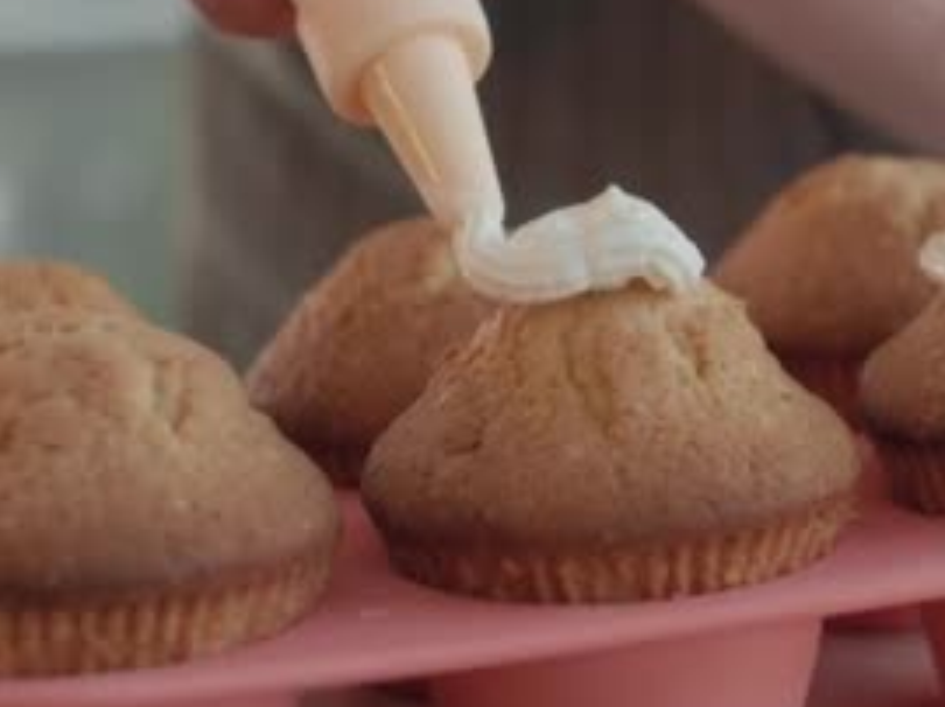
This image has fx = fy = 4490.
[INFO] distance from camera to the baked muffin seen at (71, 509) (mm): 634
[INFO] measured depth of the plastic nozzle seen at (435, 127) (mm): 690
